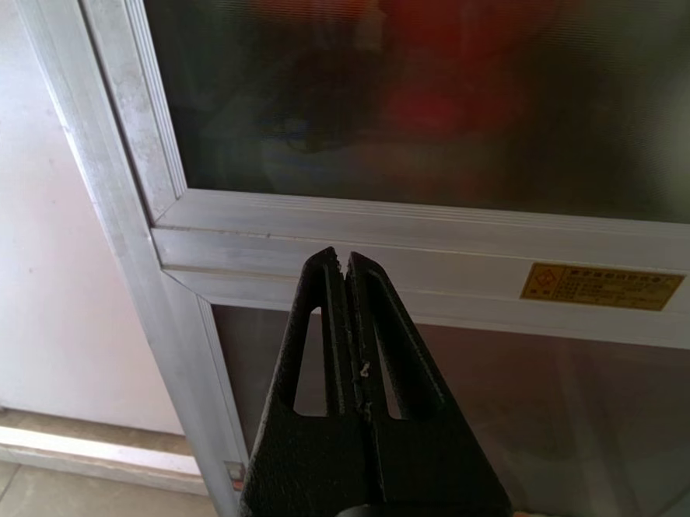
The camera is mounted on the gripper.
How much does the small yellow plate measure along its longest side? 9 centimetres
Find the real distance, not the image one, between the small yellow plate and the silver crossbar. 12 centimetres
